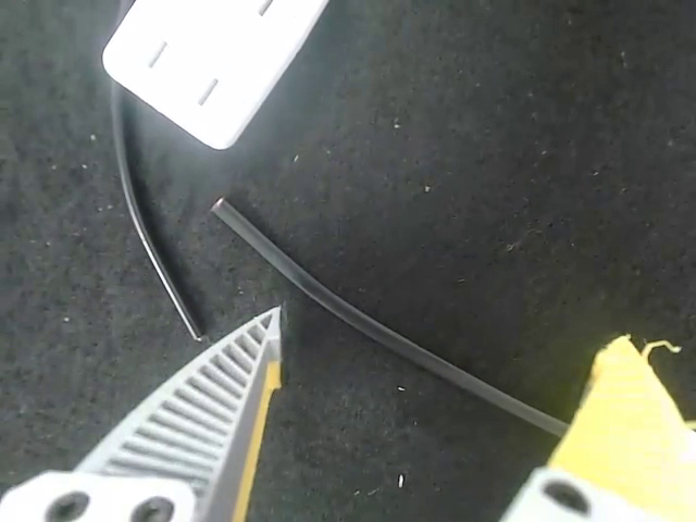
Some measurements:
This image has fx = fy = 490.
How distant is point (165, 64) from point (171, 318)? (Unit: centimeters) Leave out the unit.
6.4
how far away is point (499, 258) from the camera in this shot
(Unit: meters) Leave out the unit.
0.137
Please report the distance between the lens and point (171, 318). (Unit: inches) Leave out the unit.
5.2
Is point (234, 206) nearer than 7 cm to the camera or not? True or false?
false
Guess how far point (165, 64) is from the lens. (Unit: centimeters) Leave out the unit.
10.2
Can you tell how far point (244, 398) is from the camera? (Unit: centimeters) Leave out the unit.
9.5
